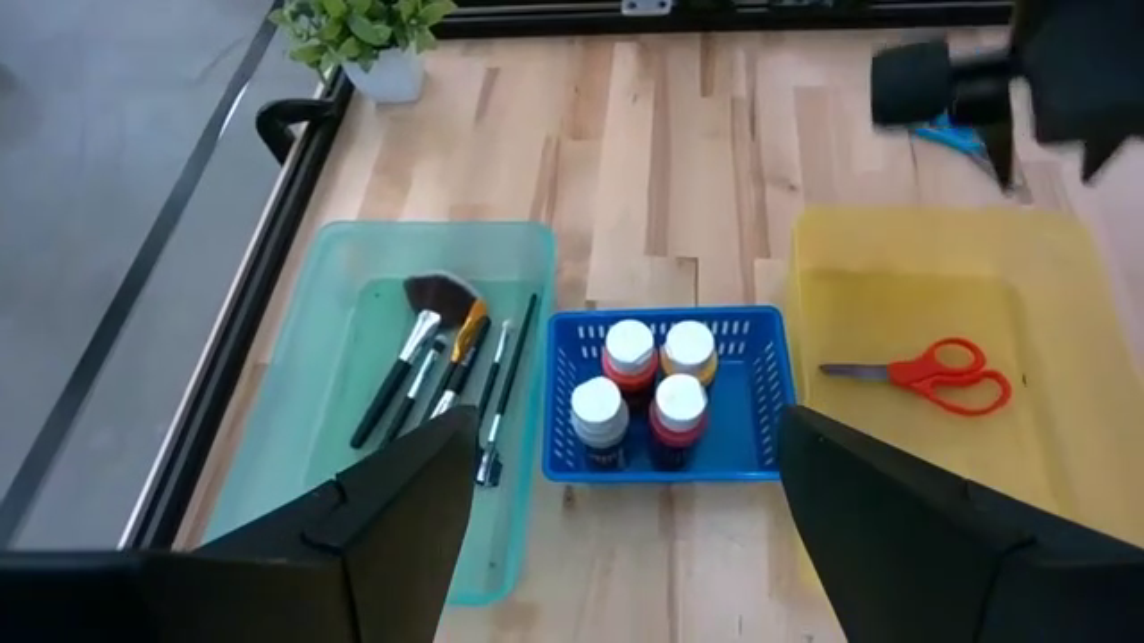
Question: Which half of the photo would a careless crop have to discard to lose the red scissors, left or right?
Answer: right

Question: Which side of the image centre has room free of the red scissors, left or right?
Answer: left

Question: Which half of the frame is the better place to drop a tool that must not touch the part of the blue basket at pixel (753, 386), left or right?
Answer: left

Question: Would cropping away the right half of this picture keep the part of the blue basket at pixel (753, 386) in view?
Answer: no

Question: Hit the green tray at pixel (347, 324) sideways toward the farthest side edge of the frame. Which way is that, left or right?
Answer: right

